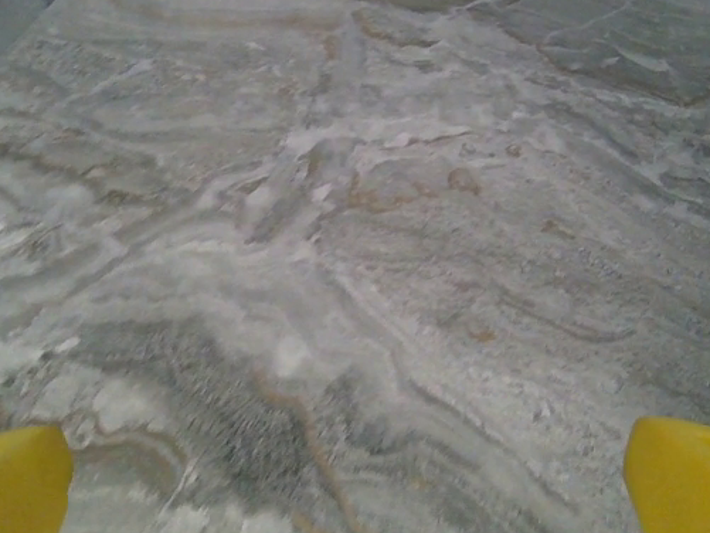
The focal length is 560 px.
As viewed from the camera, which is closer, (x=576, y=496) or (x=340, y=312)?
(x=576, y=496)

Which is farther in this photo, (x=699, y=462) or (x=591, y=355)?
(x=591, y=355)

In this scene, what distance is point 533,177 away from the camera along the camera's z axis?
24.5 centimetres

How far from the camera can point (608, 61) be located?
12.06 inches

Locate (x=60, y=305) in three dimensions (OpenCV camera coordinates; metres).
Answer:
(-0.102, 0.013, 0.188)

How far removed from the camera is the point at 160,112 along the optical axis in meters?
0.25

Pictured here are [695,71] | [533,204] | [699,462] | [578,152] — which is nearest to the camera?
[699,462]

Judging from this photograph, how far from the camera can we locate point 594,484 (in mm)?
167

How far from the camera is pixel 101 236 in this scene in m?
0.21

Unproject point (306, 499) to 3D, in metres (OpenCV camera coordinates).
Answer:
(-0.014, 0.065, 0.158)

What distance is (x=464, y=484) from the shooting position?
0.16 meters

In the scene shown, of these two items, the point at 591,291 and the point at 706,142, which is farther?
the point at 706,142

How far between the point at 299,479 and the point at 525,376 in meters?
0.08

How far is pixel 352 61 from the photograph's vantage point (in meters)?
0.29

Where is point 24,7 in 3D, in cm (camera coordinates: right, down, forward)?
(-22.3, -17.5, 35.8)

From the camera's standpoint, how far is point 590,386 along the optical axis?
0.611ft

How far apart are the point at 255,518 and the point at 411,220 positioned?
123mm

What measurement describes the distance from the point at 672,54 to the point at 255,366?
0.30 meters

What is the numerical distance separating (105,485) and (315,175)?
0.14 m

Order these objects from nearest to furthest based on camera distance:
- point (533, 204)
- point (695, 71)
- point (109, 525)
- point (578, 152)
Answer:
point (109, 525), point (533, 204), point (578, 152), point (695, 71)

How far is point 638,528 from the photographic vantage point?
6.33 inches

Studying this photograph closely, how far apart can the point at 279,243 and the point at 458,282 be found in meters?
0.07

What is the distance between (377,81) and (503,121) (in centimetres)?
6.6
